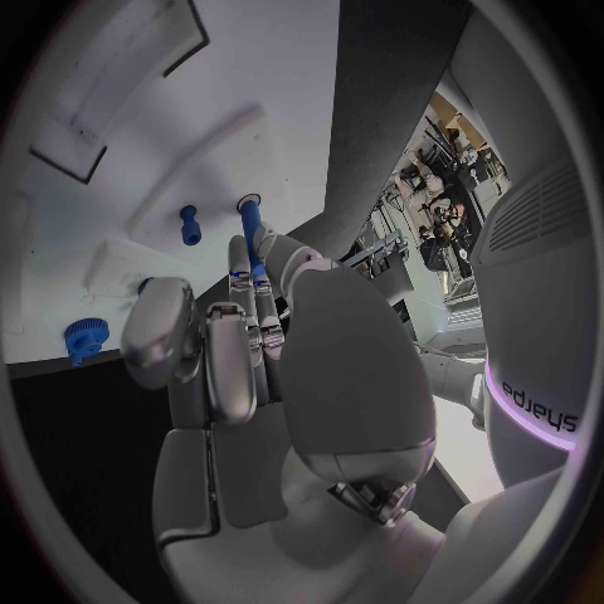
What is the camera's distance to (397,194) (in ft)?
8.056

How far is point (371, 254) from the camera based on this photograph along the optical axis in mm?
1258

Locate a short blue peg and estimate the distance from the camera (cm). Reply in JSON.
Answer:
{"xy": [189, 223], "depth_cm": 9.6}

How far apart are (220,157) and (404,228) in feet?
10.966

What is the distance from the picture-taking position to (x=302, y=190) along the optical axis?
169 mm

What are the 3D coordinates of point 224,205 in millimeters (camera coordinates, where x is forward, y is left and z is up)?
(120, 58, 61)

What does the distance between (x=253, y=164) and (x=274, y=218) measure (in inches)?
3.16

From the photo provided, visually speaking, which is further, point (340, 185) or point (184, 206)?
point (340, 185)

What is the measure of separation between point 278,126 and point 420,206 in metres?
3.178

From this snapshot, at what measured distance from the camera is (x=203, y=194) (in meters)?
0.098

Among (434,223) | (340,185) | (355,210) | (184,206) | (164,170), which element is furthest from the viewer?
(434,223)

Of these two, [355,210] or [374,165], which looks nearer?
[374,165]

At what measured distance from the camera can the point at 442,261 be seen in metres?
2.237

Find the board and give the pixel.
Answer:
(150, 152)

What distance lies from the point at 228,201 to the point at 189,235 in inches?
1.59

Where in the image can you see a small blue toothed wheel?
(86, 337)

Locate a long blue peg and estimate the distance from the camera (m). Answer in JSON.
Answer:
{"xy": [251, 225], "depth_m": 0.126}

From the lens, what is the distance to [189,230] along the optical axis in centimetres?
9.6

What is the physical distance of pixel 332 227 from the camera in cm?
32.0

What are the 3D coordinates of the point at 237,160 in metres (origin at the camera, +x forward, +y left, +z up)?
(0.092, 0.039, 0.073)

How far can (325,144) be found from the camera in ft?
0.404
